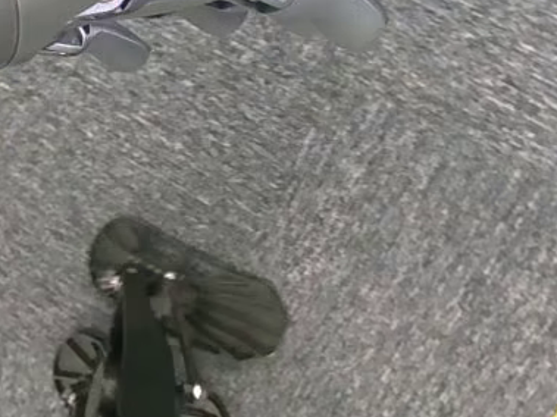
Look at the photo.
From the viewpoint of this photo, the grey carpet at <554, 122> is 0.389 m away.
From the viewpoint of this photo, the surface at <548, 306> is 0.411 m away.
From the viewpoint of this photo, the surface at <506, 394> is 0.429 m away.
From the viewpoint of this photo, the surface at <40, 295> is 0.501 m away.
